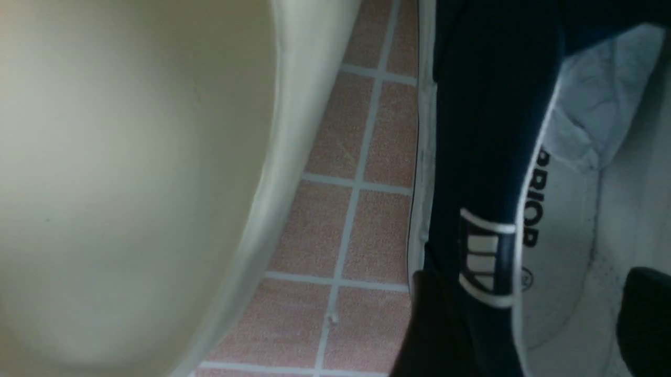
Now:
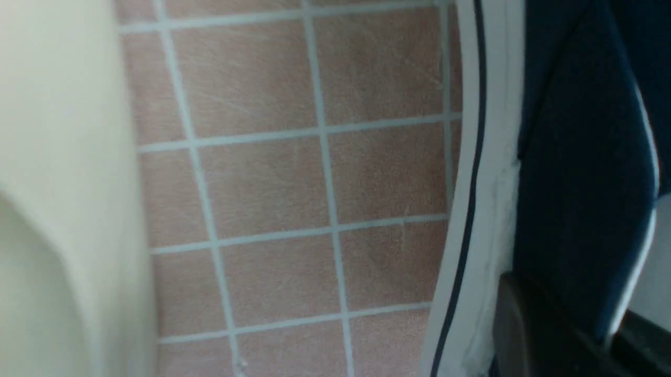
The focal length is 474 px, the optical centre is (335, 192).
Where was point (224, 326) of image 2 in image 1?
[330, 269]
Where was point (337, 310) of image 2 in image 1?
hidden
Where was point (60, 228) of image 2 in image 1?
[290, 107]
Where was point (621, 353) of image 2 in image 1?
on the gripper
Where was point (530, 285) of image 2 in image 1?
on the gripper
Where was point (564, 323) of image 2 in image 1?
on the gripper
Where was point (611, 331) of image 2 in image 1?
on the gripper
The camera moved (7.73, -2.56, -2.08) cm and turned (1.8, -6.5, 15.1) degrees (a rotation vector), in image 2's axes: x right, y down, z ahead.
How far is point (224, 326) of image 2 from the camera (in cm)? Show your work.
In image 1: (330, 269)
Lens distortion: small
Corrected for the turn = (330, 269) rotated by (-1.8, 6.5, -15.1) degrees = (406, 276)
Parallax in x = 406 - 224 = 182 px
Pixels from centre = 406 - 335 = 71 px
Depth = (focal length * move right - pixels from centre * move ahead) / parallax = (474 * 7.73 - 71 * (-2.08)) / 182 = (3664.02 - (-147.68)) / 182 = 3811.7 / 182 = 20.9 cm
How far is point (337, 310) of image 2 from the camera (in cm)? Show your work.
In image 1: hidden, so can't triangulate
Estimated depth ≈ 21.3 cm
